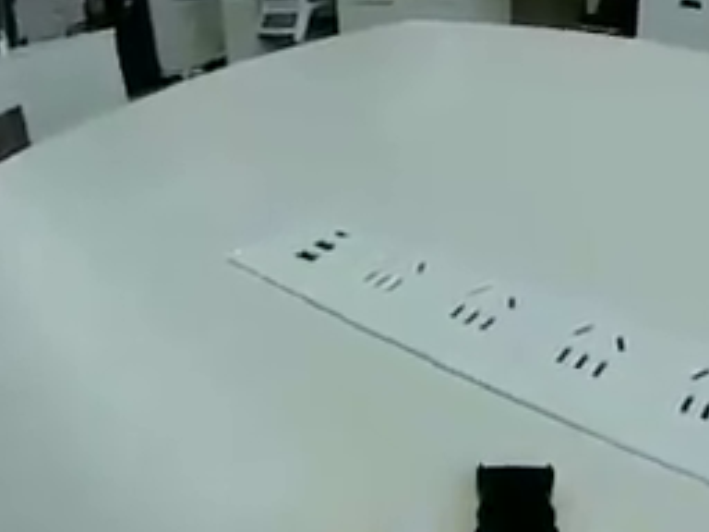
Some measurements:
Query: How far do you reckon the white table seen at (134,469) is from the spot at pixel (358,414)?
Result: 7.4 cm
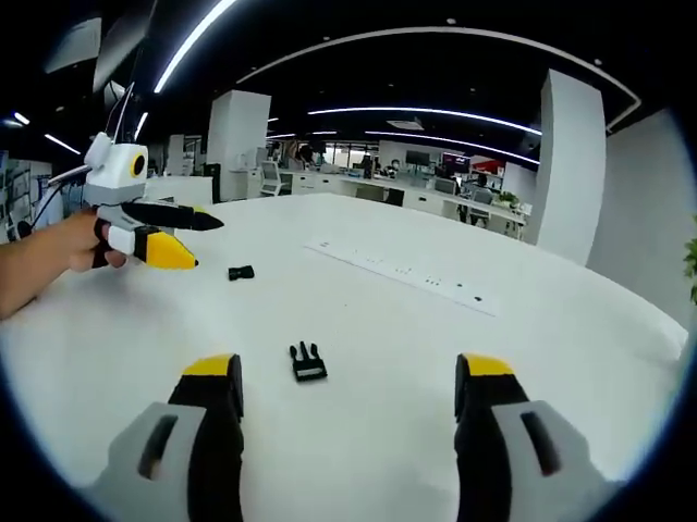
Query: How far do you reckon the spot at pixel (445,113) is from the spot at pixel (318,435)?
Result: 487.9 cm
